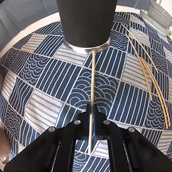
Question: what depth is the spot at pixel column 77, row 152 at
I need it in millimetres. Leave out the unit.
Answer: 106

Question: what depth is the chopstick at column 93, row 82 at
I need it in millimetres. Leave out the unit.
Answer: 141

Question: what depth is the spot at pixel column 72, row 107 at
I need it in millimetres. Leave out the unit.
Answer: 131

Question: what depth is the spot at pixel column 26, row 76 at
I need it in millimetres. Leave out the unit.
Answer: 153

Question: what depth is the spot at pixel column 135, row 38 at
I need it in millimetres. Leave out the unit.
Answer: 174

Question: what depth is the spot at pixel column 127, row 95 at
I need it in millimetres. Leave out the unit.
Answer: 133

